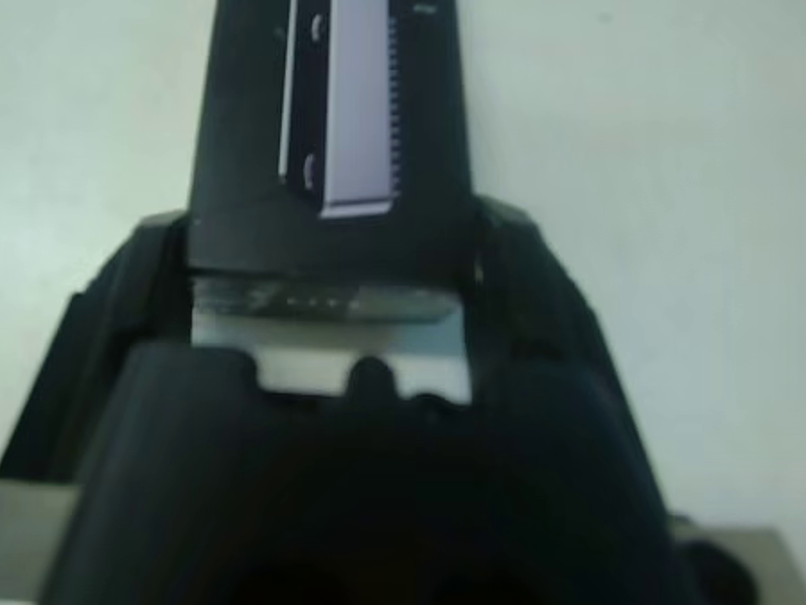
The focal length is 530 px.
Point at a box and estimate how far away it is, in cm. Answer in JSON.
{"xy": [332, 207], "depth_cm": 10.3}
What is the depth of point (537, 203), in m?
0.140
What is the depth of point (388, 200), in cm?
10.5
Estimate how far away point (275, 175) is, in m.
0.105
